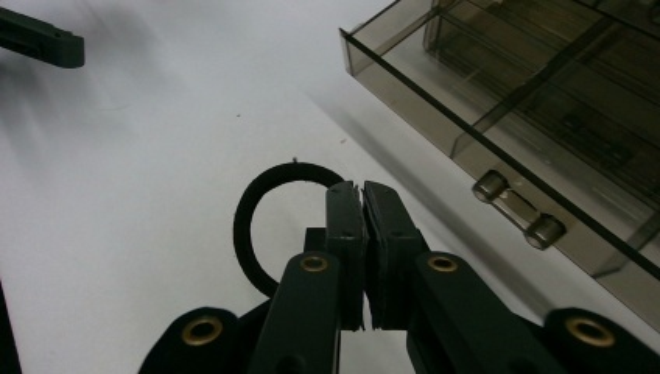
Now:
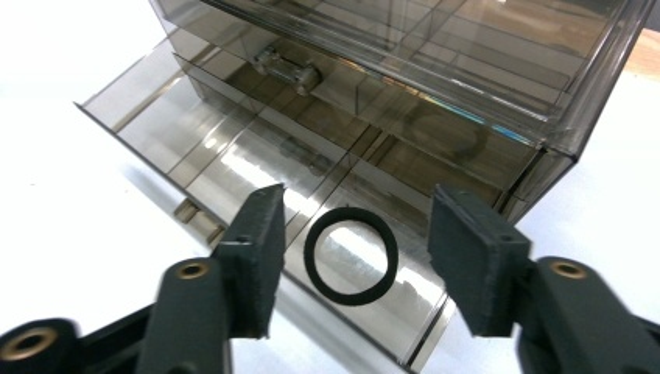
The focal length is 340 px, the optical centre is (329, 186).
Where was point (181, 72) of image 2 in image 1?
[431, 13]
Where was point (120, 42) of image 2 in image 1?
out of view
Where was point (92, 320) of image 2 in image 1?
hidden
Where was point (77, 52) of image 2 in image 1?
out of view
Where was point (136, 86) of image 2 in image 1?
[396, 21]
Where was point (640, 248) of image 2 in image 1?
out of view
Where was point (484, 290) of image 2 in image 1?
on the gripper
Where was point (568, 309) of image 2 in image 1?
on the gripper
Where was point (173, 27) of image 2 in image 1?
out of view
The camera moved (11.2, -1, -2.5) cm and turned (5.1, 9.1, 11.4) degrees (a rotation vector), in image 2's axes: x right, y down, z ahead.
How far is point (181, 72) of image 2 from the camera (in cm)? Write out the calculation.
Same point in image 1: (431, 13)
Lens distortion: small
Without the rotation = (431, 13) rotated by (-5.1, -9.1, -11.4) degrees = (341, 43)
Disparity in x = 341 - 181 = 160 px
Pixels from centre = 341 - 329 = 12 px
Depth = (focal length · move right - pixels from centre · move ahead) / disparity = (340 · 11.2 - 12 · (-2.5)) / 160 = (3808 - (-30)) / 160 = 3838 / 160 = 24.0 cm
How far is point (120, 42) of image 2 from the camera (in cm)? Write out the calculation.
Same point in image 1: out of view, so can't triangulate
Depth ≈ 32.7 cm
